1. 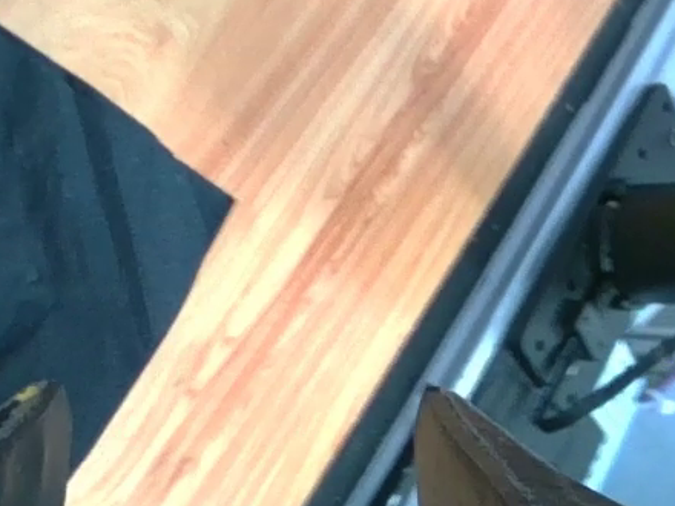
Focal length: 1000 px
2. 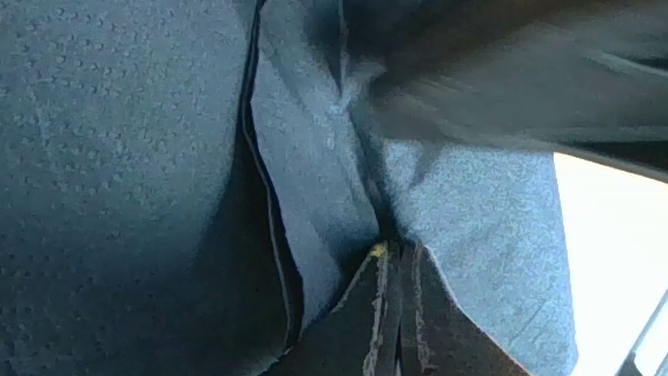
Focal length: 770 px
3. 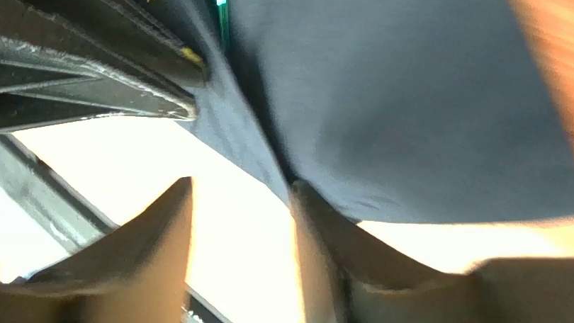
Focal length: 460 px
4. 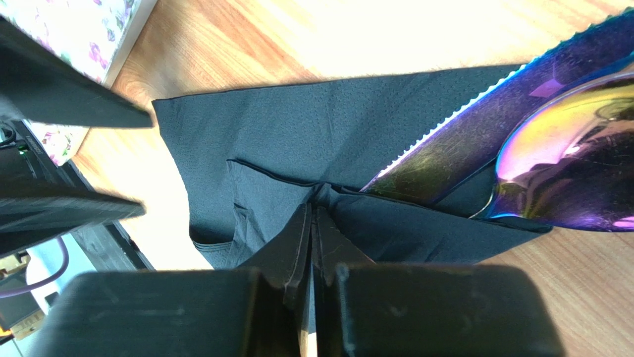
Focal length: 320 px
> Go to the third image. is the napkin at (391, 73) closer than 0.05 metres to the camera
No
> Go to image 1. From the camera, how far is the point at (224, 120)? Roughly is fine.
About 0.36 metres
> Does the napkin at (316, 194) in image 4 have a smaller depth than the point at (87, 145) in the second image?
No
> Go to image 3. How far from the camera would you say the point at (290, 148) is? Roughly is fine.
About 0.18 metres
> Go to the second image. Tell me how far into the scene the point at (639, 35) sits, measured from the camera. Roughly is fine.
About 0.08 metres
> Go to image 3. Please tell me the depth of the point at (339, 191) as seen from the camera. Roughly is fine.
About 0.17 metres
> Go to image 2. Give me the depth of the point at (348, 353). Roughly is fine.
About 0.09 metres
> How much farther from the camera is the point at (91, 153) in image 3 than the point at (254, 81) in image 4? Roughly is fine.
0.15 metres
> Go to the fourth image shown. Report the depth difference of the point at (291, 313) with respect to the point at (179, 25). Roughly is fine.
About -0.11 metres
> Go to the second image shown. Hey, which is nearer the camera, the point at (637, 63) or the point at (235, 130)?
The point at (637, 63)
